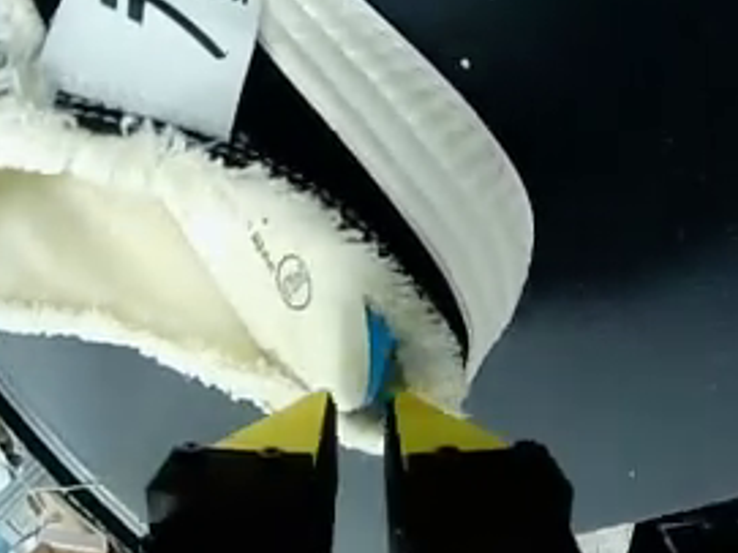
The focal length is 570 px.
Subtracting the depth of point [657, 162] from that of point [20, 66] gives -0.039 m.
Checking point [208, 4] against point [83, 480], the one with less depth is point [208, 4].
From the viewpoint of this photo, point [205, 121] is 0.086 m away.
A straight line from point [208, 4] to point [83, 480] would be 1.301 m long.
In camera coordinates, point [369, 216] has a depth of 0.095 m.
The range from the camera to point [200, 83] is 0.086 m.
